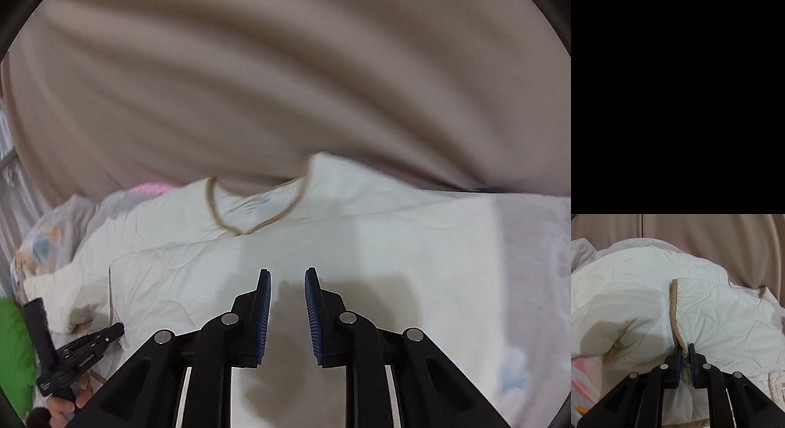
1. distance from camera to the beige pleated curtain located at (734, 247) in meters? Reply in plain English.
About 0.179 metres.
2. Point (636, 378) vs point (613, 277): is the first one farther from the camera? (yes/no)
no
3. How far does the camera sit from point (642, 348) in meters? Reply in plain English.
Estimated at 0.106 metres.
4. From this vantage point, how far off is point (675, 340) in meters? Reply in plain English.
Somewhere near 0.123 metres.
5. depth of point (623, 259)
In meters, please. Reply in plain English.
Estimated at 0.136 metres.
